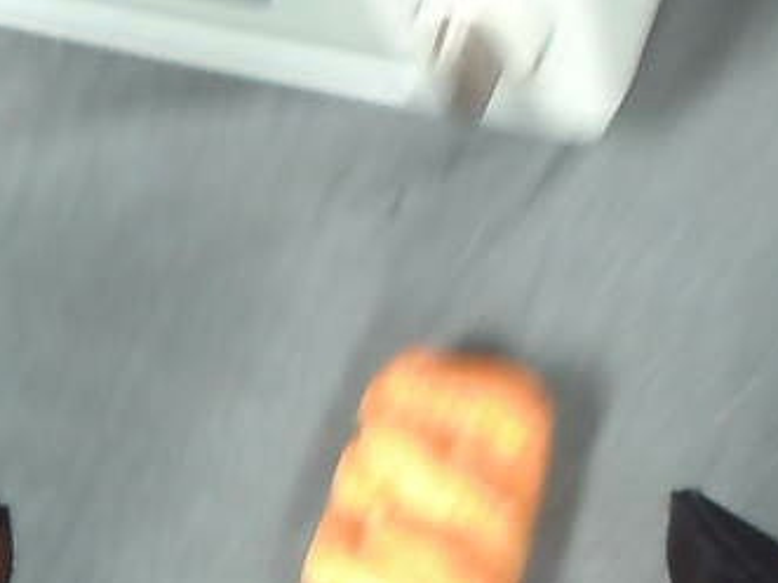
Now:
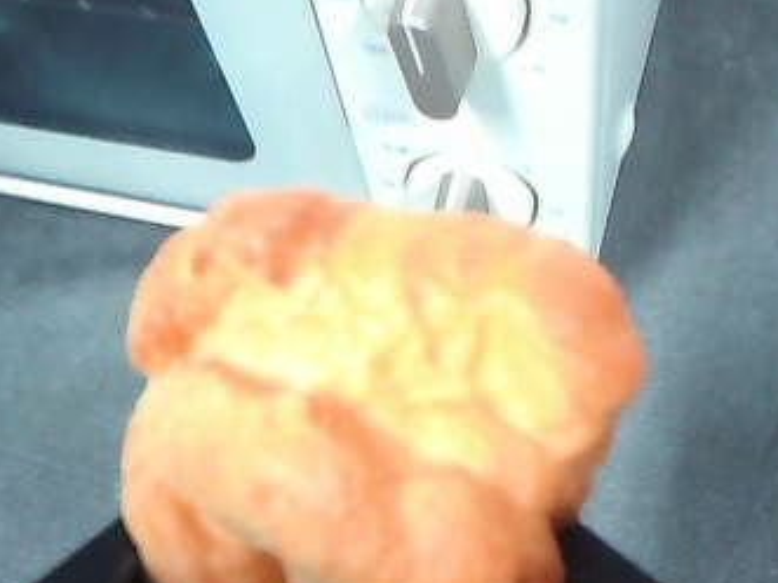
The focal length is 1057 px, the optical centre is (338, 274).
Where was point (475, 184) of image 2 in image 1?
[472, 30]
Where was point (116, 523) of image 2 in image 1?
on the gripper
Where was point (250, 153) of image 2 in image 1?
out of view
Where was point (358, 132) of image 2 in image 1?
out of view
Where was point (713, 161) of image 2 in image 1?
out of view
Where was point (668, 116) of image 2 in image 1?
out of view
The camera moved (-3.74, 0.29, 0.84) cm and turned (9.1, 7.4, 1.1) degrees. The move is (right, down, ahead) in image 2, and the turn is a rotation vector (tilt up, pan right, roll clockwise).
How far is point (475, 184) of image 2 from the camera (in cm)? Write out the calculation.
Same point in image 1: (472, 30)
Lens distortion: small
With the camera's turn undone = (472, 30) rotated by (-9.1, -7.4, -1.1) degrees = (330, 202)
Disparity in x = 330 - 475 = -145 px
Pixels from centre = 330 - 338 = -8 px
Depth = (focal length · move right - pixels from centre · move ahead) / disparity = (1057 · (-3.74) - (-8) · 0.84) / (-145) = (-3953.18 - (-6.72)) / (-145) = -3946.46 / (-145) = 27.2 cm
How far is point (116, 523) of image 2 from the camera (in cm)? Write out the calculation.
Same point in image 1: it moves with the camera, so can't triangulate
Estimated depth ≈ 11.3 cm
